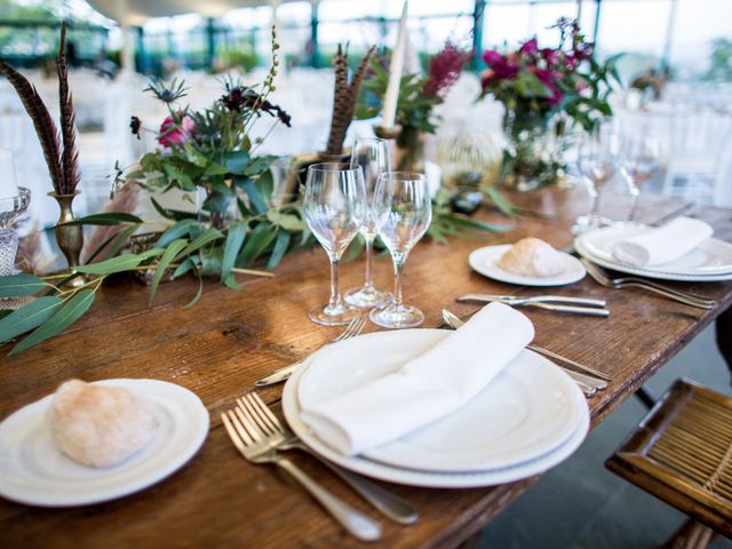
I want the one farther from the camera, the stacked white plate at [459, 439] or the feather at [66, 124].
feather
How far from the camera would you say the dinner fork at [344, 475] is in m? No need to be exact.
0.70
Tell me how wide the white cloth napkin at [423, 383] is. Report lengths in m. No need to be exact.
0.06
Find the depth of the white cloth napkin at [423, 383]. Report lengths in m. No need to be exact.
0.77
